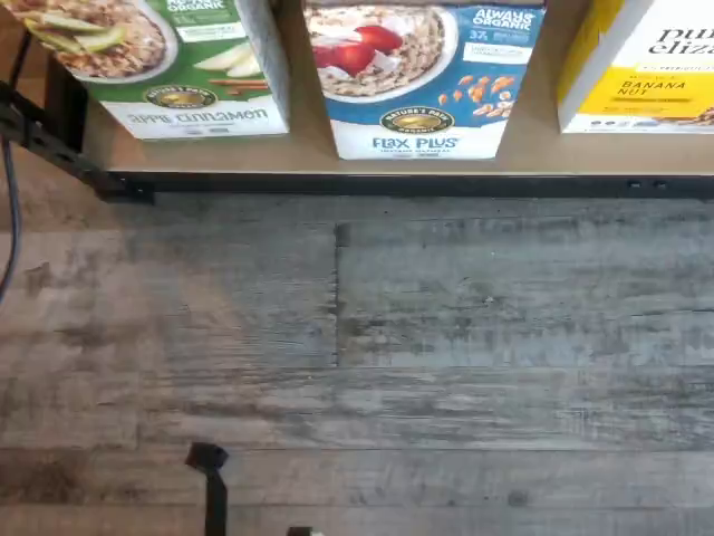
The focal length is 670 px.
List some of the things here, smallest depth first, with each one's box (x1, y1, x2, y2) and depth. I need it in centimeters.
- blue oatmeal box: [305, 0, 546, 160]; 40.9 cm
- yellow cereal box: [558, 0, 714, 133]; 41.2 cm
- green oatmeal box: [0, 0, 289, 140]; 42.9 cm

